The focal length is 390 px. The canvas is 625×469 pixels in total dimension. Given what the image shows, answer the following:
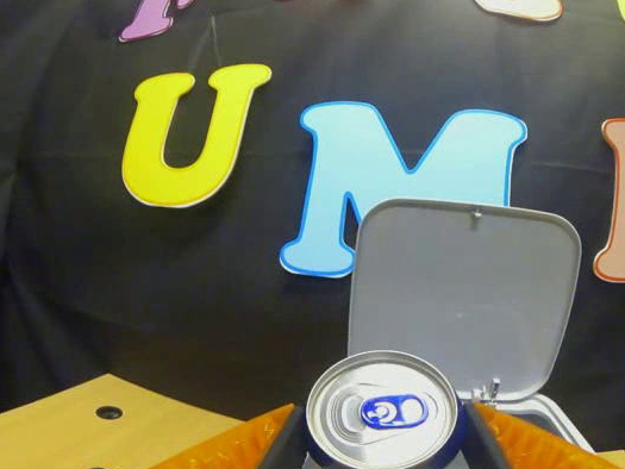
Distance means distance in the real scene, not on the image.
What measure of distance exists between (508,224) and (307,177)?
0.339 metres

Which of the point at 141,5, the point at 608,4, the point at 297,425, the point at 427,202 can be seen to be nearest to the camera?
the point at 297,425

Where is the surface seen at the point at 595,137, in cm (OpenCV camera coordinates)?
(40.8, -17.2, 42.7)

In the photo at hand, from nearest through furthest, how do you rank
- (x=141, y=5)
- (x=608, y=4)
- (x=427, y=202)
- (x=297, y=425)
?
(x=297, y=425) → (x=427, y=202) → (x=608, y=4) → (x=141, y=5)

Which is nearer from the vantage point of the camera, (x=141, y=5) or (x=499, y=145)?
(x=499, y=145)

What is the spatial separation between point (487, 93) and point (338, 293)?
1.321ft

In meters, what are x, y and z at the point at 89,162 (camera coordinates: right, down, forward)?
(-0.464, -0.167, 0.669)

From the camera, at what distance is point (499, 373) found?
275 millimetres

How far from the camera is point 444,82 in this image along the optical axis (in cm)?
50.4

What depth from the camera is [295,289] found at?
552 mm

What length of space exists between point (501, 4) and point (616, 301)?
0.612 metres

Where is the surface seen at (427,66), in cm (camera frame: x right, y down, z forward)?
(16.6, -30.0, 51.5)

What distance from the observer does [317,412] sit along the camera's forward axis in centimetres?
13.4

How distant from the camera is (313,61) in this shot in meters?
0.572

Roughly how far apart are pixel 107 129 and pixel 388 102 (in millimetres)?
553

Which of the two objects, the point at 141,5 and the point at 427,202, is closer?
the point at 427,202

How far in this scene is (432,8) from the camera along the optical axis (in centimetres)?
52.6

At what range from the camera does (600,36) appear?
1.416ft

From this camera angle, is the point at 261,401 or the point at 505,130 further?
the point at 261,401

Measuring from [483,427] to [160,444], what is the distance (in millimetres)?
597

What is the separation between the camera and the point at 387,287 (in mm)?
294

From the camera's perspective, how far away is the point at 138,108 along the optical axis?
0.651 meters

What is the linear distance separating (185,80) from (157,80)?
0.236 ft
